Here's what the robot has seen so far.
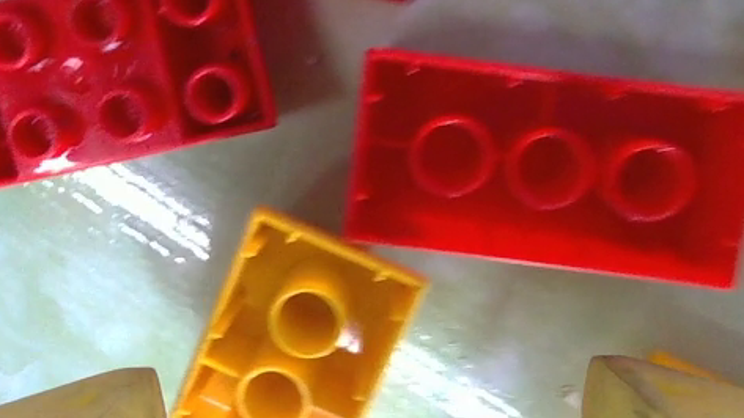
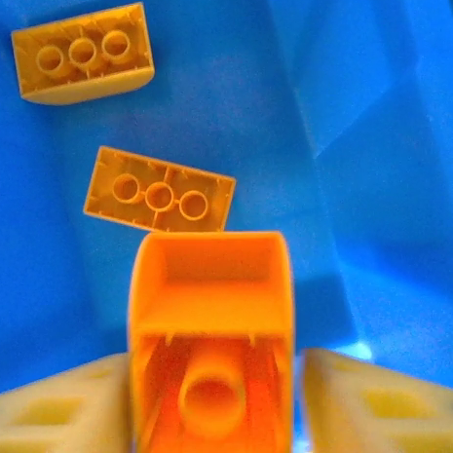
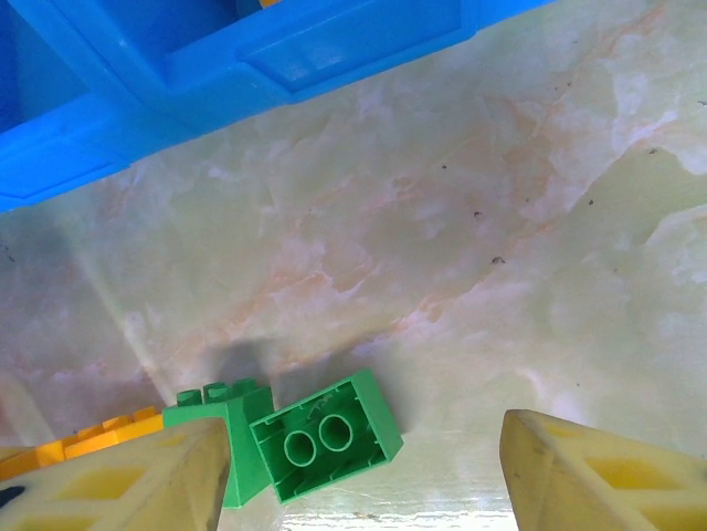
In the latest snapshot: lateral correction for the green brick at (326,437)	Left.
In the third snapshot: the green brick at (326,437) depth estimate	15.6 centimeters.
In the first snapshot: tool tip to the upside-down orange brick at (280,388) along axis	1.5 centimeters.
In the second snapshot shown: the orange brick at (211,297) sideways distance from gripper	Left by 0.2 centimeters.
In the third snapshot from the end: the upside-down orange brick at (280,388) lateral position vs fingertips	Left by 1.7 centimeters.
